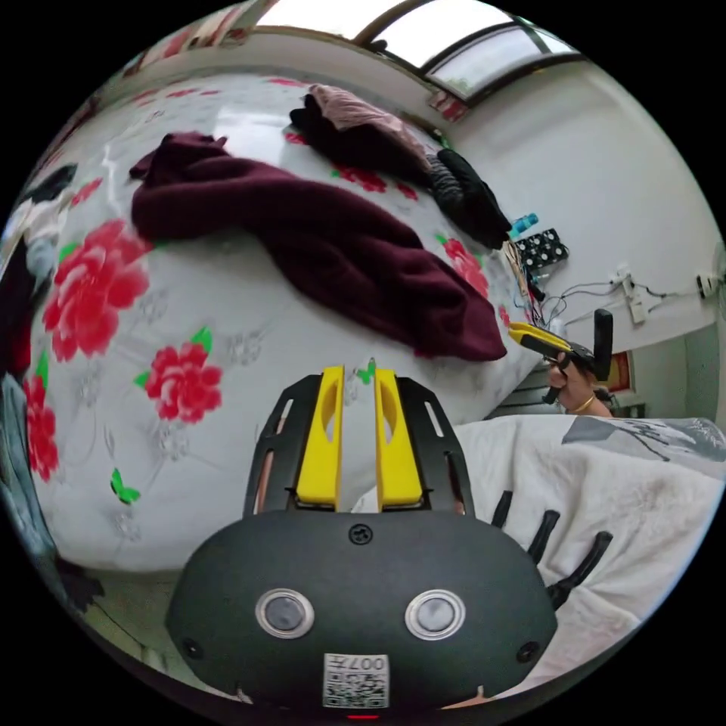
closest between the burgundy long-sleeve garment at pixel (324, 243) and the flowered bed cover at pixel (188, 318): flowered bed cover
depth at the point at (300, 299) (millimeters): 274
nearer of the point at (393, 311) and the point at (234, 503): point at (234, 503)
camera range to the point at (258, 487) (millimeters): 61
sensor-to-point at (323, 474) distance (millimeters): 67
